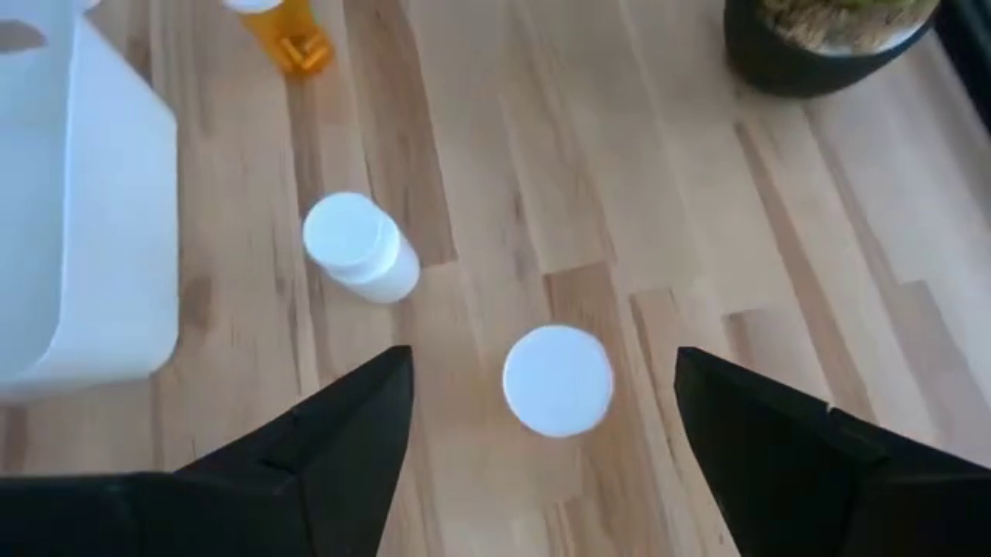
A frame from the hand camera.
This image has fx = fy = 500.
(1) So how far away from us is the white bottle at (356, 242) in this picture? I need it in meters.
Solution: The white bottle at (356, 242) sits about 0.216 meters away.
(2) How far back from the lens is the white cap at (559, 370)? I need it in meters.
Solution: Close to 0.201 meters.
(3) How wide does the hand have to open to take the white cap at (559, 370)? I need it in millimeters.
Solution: The white cap at (559, 370): about 43 millimeters.
